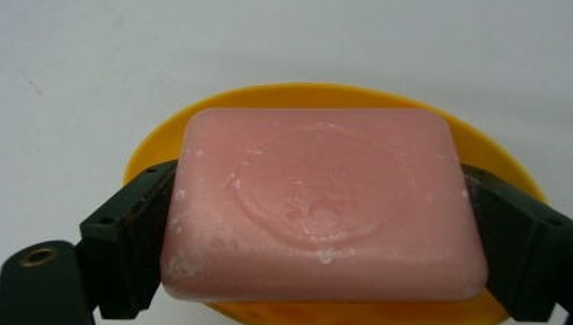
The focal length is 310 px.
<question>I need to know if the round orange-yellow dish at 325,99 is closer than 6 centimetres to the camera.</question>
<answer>No.</answer>
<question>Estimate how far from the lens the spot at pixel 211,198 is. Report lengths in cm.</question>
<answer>7.2</answer>
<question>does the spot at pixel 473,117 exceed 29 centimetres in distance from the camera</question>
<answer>No.</answer>
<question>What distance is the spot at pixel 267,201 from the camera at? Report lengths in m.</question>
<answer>0.072</answer>
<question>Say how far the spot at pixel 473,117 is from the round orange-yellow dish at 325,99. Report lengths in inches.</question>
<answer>3.6</answer>
